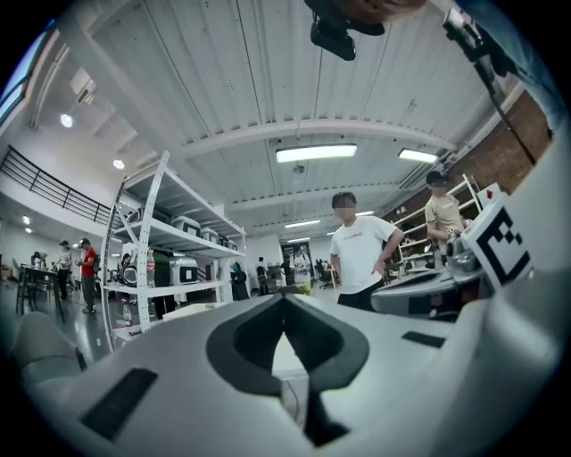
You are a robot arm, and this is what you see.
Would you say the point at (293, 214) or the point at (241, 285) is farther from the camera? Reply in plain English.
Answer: Of the point at (293, 214) and the point at (241, 285), the one farther from the camera is the point at (293, 214).
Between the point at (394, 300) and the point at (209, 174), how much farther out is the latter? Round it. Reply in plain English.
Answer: Along the depth axis, the point at (209, 174) lies beyond the point at (394, 300) by 2.1 m.
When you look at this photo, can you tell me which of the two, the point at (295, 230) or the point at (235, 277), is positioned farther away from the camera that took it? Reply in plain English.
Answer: Looking at the point at (295, 230) and the point at (235, 277), the one further back is the point at (295, 230).
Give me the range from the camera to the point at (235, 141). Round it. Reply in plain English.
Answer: The estimated depth of the point at (235, 141) from the camera is 1.5 m.
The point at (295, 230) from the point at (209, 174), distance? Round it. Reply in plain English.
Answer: The distance separating the point at (295, 230) and the point at (209, 174) is roughly 3.6 m.
